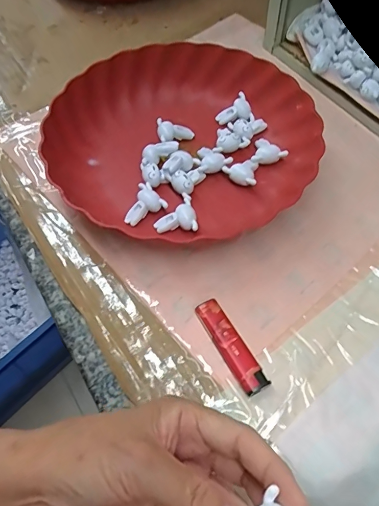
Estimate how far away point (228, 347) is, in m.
0.287
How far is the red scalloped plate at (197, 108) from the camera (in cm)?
38.4
